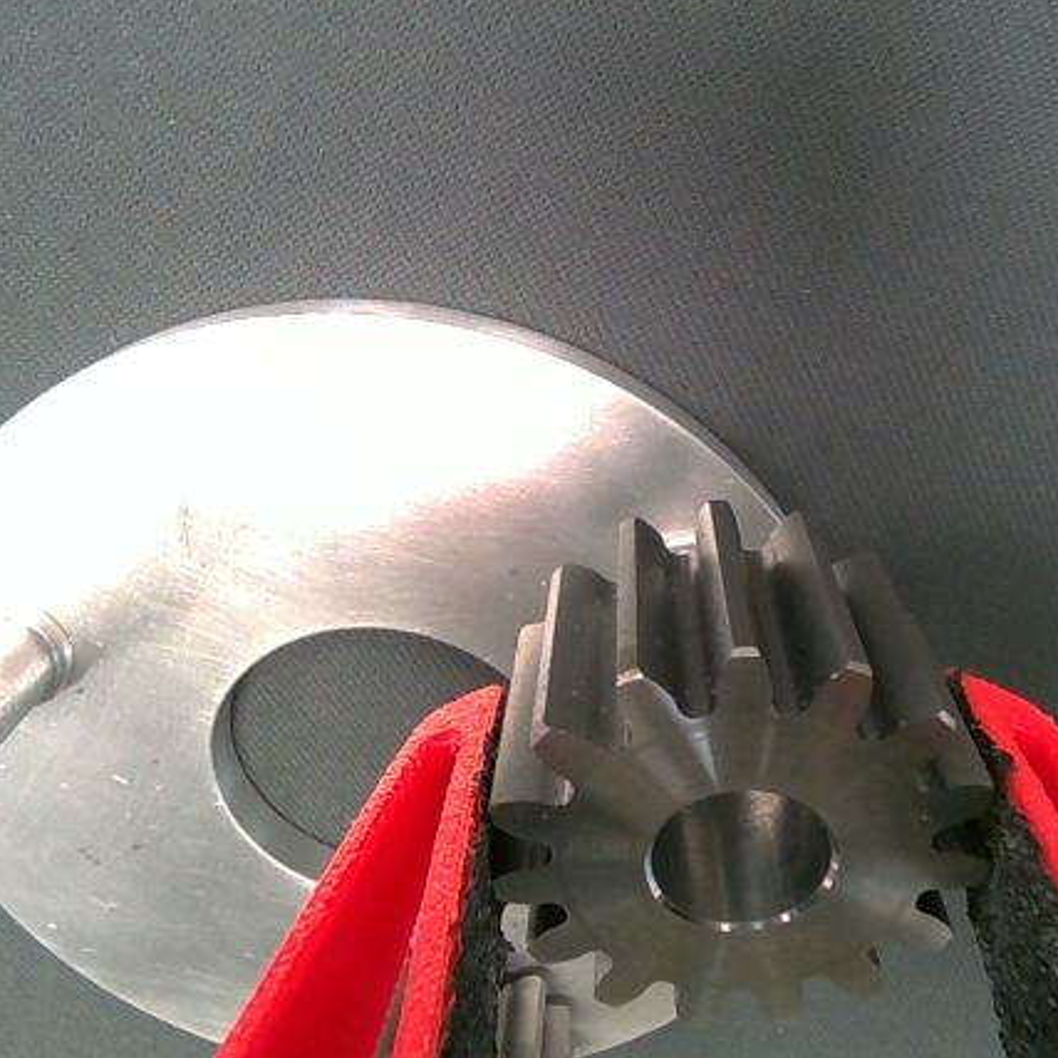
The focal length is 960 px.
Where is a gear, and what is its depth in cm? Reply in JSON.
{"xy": [739, 756], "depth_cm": 7.5}
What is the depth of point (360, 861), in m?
0.07
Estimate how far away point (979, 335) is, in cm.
12.0
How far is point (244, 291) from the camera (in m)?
0.12
